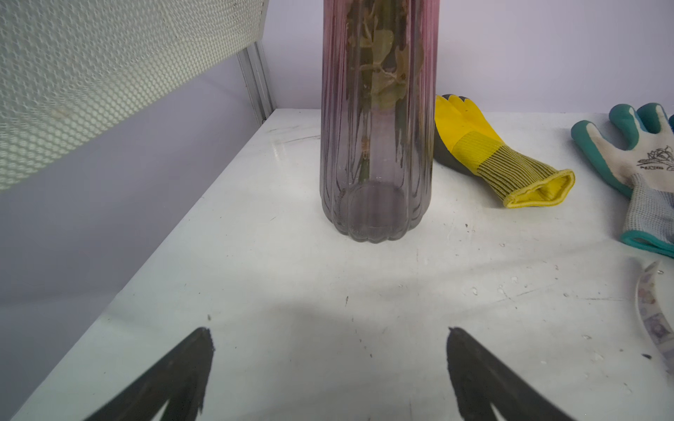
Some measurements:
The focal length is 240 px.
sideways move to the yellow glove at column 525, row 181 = Right: 17.1 centimeters.
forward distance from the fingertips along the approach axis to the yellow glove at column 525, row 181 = 13.3 centimeters.
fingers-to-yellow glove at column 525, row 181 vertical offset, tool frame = Up: 1.3 centimeters.
